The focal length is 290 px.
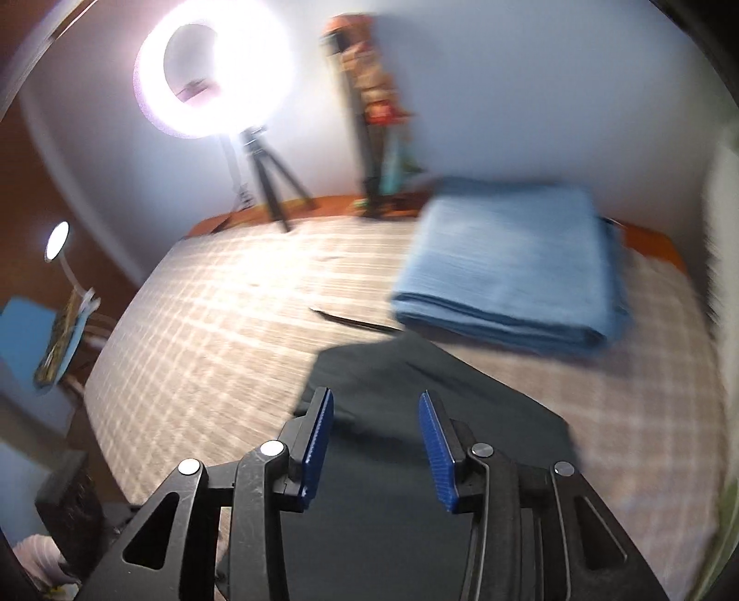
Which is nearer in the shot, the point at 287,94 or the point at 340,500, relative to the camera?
the point at 340,500

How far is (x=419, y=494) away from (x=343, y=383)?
11.5 cm

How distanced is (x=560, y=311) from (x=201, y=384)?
391mm

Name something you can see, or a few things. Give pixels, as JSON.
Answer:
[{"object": "ring light", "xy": [214, 70]}]

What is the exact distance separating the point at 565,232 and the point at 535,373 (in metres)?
0.153

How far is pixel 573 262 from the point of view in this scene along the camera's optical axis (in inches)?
8.79

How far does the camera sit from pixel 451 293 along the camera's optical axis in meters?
0.254

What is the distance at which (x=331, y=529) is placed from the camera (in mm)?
175

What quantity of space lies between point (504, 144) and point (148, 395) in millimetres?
598

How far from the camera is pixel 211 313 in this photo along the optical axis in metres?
0.378

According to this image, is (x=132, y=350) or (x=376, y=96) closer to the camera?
(x=376, y=96)

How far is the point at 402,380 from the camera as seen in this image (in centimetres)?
23.8

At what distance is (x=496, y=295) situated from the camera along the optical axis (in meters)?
0.240

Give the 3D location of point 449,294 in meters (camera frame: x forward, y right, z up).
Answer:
(0.253, 0.067, 0.022)

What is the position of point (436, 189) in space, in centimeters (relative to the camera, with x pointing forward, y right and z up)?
(36.0, 8.5, 17.7)

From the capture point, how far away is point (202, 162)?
0.474 metres

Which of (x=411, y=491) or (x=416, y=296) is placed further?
(x=416, y=296)

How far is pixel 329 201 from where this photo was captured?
1.543 feet
